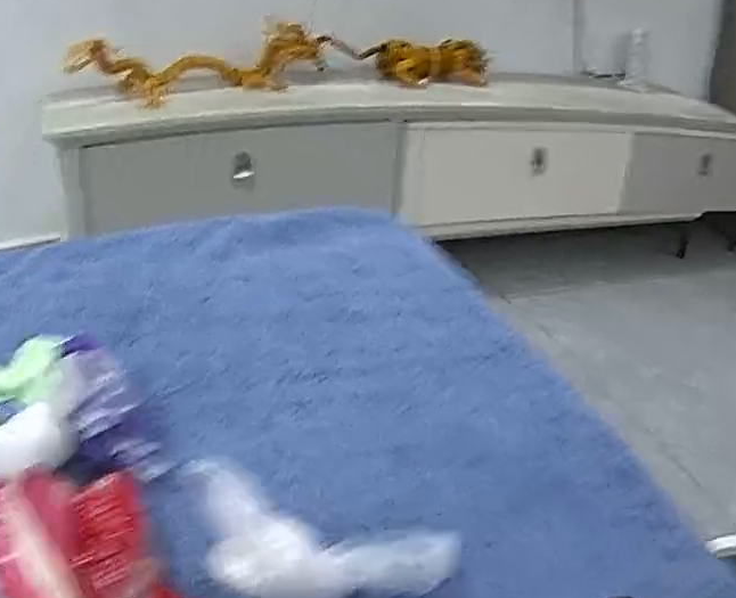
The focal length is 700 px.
So how far away from us is the spot at pixel (346, 40) in this picture?
(1) 308.0 centimeters
(2) 147.6 centimeters
2
The spot at pixel (672, 504) is how far from the camera?
(1) 55.5 centimeters
(2) 31.0 centimeters
2
The spot at pixel (227, 82) — depth?
(1) 131.8 centimeters
(2) 66.2 centimeters
(3) 33.3 centimeters
1
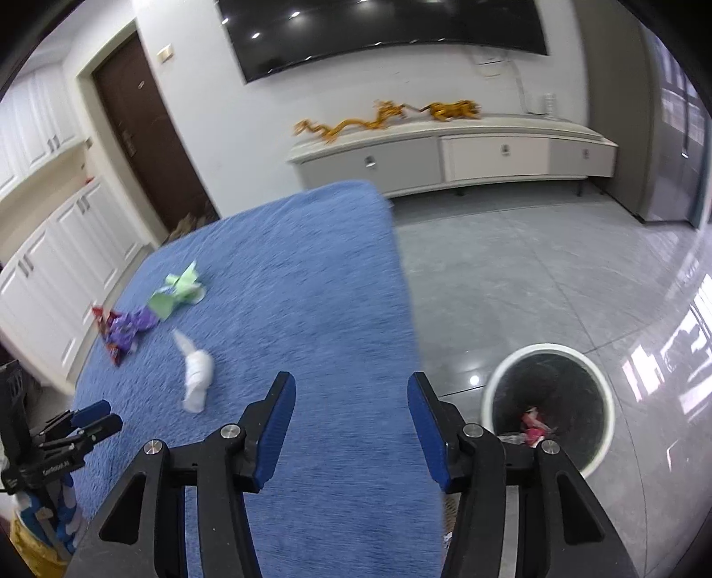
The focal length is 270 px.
So how far away from us is the spot at pixel (279, 330) in this picture?
(1) 16.2 centimeters
(2) 26.5 centimeters
2
The spot at pixel (579, 345) is how far from the camera?
(1) 91.2 centimeters
(2) 59.8 centimeters
(3) 39.3 centimeters
(4) 25.8 centimeters
2
The spot at pixel (378, 275) — depth?
(1) 19.3 centimeters
(2) 27.9 centimeters
2
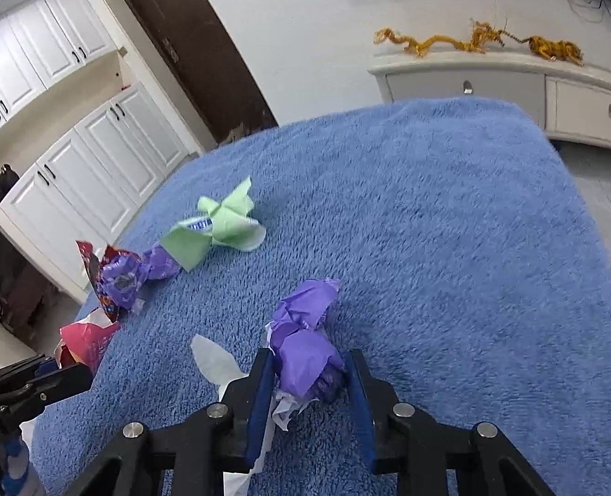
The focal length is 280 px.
So how far away from us is the spot at pixel (265, 256) in this picture?
(1) 14.6 centimeters
(2) 21.3 centimeters
(3) 10.1 centimeters
2
The spot at pixel (184, 269) is how far from the camera?
(1) 16.4 centimeters
(2) 10.8 centimeters
(3) 25.0 centimeters
(4) 7.1 centimeters
3
The spot at pixel (337, 95) — depth?
(1) 120.7 centimeters
(2) 244.9 centimeters
1
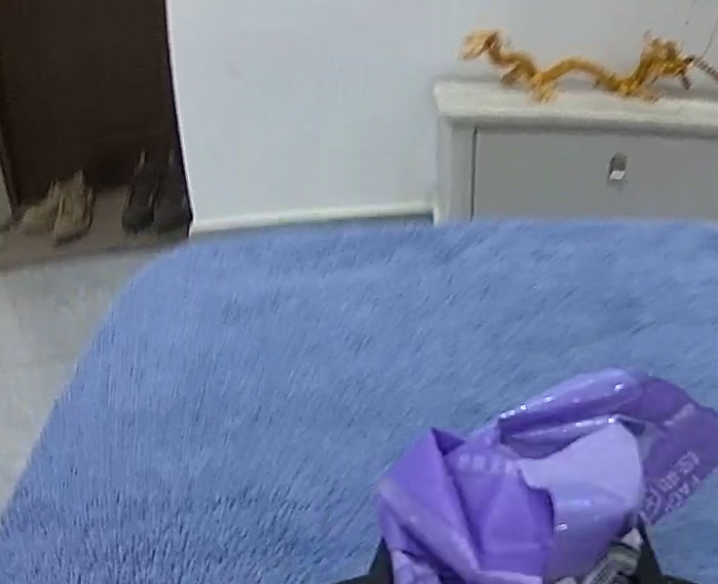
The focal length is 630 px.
So how far away from us is the spot at pixel (641, 129) in this picture?
(1) 188.6 centimeters
(2) 333.1 centimeters
(3) 106.8 centimeters
(4) 60.5 centimeters
3
The spot at pixel (244, 154) is how far from the camera?
(1) 44.4 centimeters
(2) 146.6 centimeters
(3) 24.4 centimeters
(4) 80.6 centimeters
2
The spot at pixel (678, 563) — depth?
(1) 11.0 centimeters
(2) 21.9 centimeters
2
